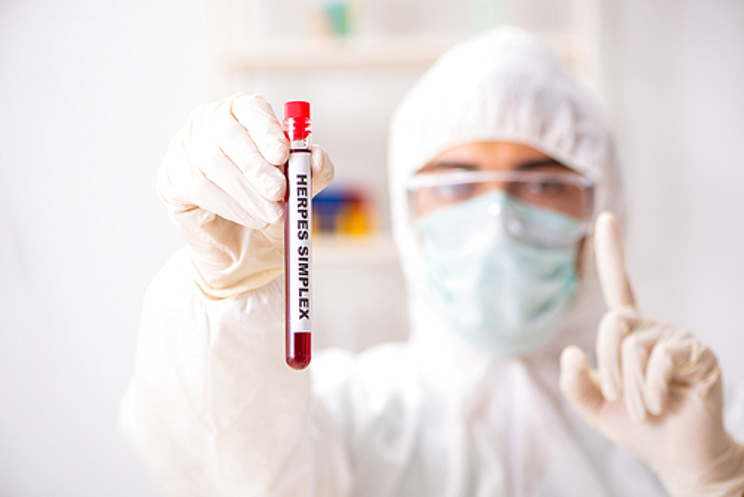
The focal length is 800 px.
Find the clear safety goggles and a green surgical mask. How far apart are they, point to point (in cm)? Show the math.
Clear safety goggles: at (514, 204), depth ≈ 70.4 cm
Green surgical mask: at (497, 274), depth ≈ 69.4 cm
Gap across the image ≈ 6.3 cm
Depth gap = 70.4 - 69.4 = 1.0 cm
Straight-line distance = sqrt(gap across the image^2 + depth gap^2) = sqrt(6.3^2 + 1.0^2) = 6.4 cm
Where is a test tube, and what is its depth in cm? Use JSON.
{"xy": [299, 235], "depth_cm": 44.8}
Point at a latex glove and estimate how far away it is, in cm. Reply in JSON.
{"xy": [232, 192], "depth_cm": 46.4}
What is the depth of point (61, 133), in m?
0.527
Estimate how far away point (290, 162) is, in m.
0.450
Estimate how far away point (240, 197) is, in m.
0.463
